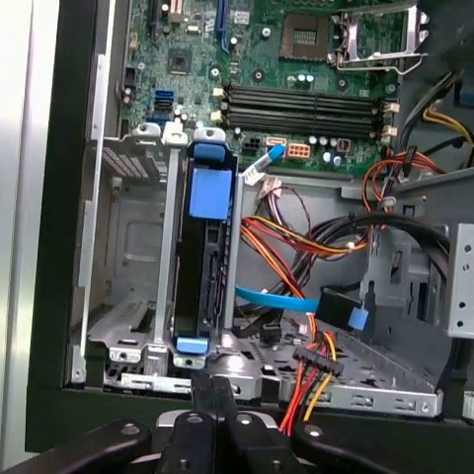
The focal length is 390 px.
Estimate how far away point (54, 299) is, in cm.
19.8
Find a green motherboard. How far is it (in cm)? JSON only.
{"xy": [207, 66], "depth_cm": 35.1}
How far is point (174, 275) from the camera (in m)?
0.22
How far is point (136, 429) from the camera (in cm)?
10.5
